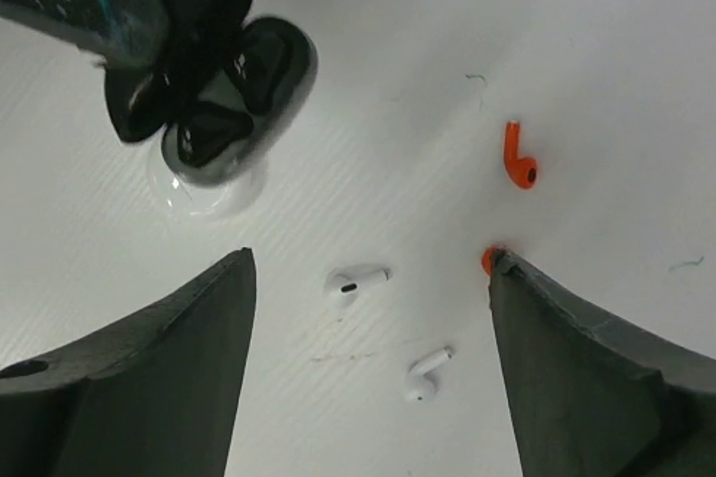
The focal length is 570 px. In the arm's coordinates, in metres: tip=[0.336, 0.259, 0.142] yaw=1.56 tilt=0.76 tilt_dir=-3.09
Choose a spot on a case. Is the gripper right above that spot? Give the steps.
Case: at (226, 85)
Where the gripper would land: (390, 197)
Gap right in the picture ≈ -0.034 m
Gap up in the picture ≈ 0.045 m
Picture right, in the arm's axes = (cos(yaw), sin(yaw)) = (cos(1.56), sin(1.56)) = (0.011, 1.000)
Picture up, in the arm's axes = (-sin(yaw), cos(yaw)) = (-1.000, 0.011)
Move = gap right * picture right + gap up * picture up = -0.034 * (0.011, 1.000) + 0.045 * (-1.000, 0.011) = (-0.045, -0.034) m
Target = tip + move = (0.336, 0.259) + (-0.045, -0.034) = (0.291, 0.225) m
Length of the move = sqrt((-0.045)^2 + (-0.034)^2) = 0.056 m
Lined up (within 0.02 m)? 0.056 >= 0.02, so no
